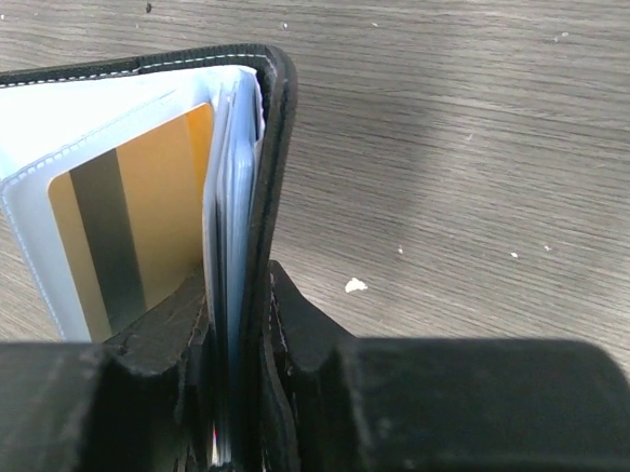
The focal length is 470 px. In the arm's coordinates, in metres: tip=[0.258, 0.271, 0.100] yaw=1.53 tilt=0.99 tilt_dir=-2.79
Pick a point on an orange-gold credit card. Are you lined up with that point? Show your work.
Orange-gold credit card: at (135, 215)
Spot straight below the gripper: (332, 252)
Error right in the picture ≈ -0.007 m
Error up in the picture ≈ 0.017 m
Picture right, in the arm's axes = (cos(yaw), sin(yaw)) = (cos(1.53), sin(1.53)) = (0.041, 0.999)
Picture up, in the arm's axes = (-sin(yaw), cos(yaw)) = (-0.999, 0.041)
Move = error right × picture right + error up × picture up = -0.007 × (0.041, 0.999) + 0.017 × (-0.999, 0.041) = (-0.017, -0.006) m
Goal = tip + move = (0.258, 0.271) + (-0.017, -0.006) = (0.241, 0.265) m
Distance to move = √((-0.017)² + (-0.006)²) = 0.018 m
Lined up (within 0.02 m)? 0.018 < 0.02, so yes
